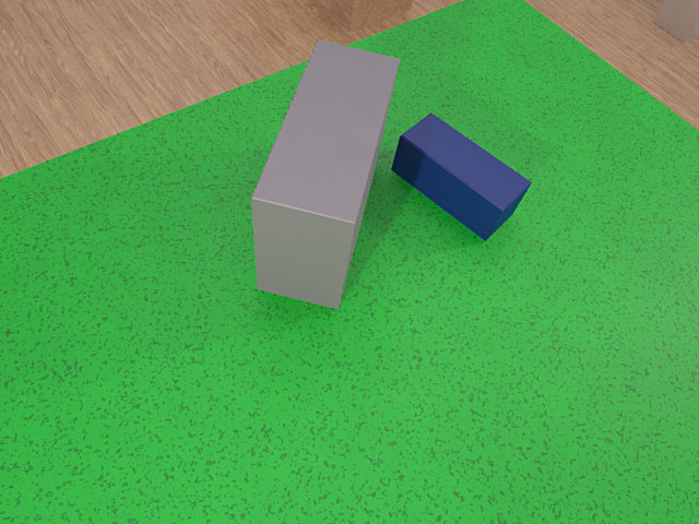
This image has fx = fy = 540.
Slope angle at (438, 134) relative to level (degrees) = 0
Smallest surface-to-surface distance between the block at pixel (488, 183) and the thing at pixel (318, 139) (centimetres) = 1.4
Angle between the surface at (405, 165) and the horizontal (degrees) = 90
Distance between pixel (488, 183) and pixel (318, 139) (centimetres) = 15.6
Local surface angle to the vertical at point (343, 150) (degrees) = 90
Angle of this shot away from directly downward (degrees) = 33
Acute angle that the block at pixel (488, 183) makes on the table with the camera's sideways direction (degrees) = 43
